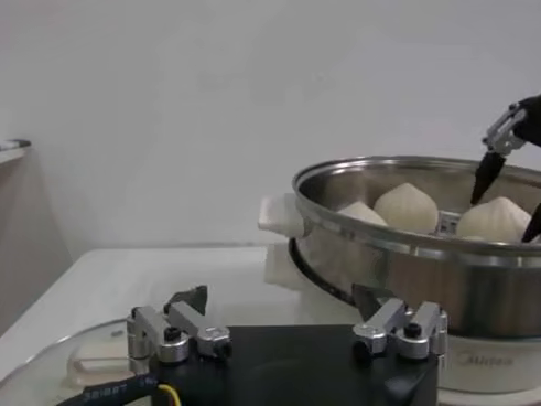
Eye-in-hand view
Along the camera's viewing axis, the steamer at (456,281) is 10 inches out.
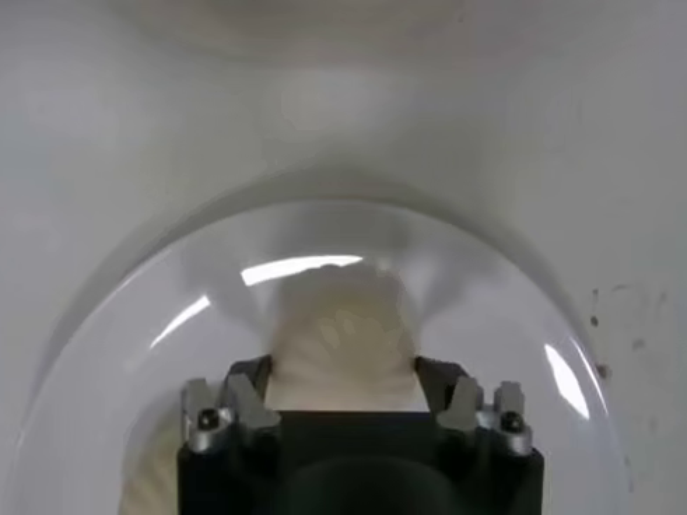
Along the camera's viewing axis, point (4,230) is 9 inches out.
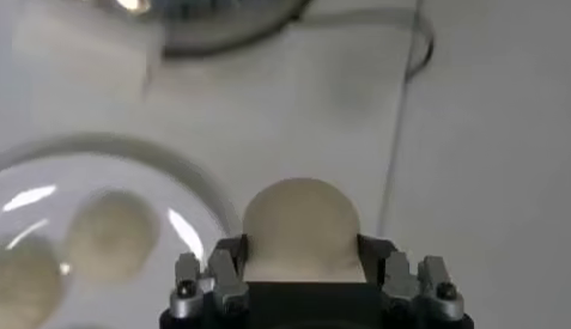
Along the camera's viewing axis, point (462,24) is 22 inches out.
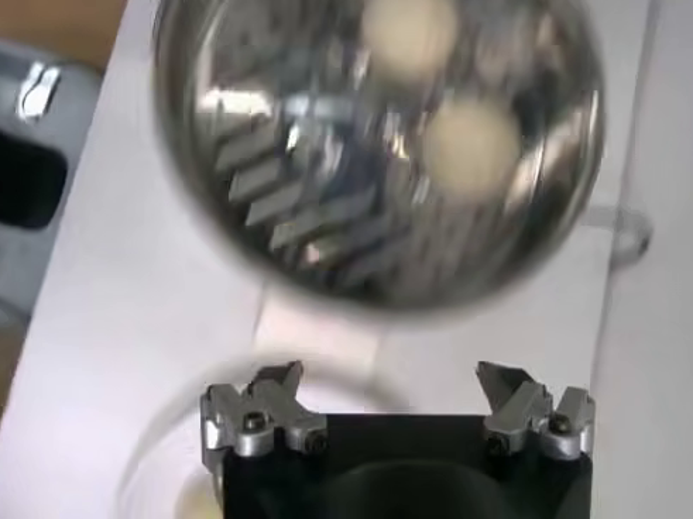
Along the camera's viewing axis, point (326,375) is 19 inches out.
